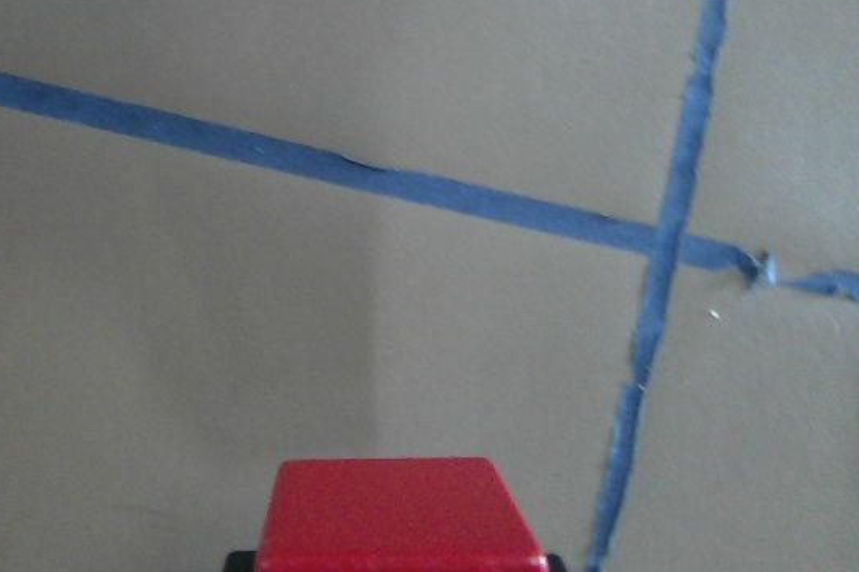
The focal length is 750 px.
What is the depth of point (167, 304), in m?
0.23
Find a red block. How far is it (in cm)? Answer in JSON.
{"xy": [343, 514], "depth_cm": 14.5}
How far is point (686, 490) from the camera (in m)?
0.24
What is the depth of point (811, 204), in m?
0.25
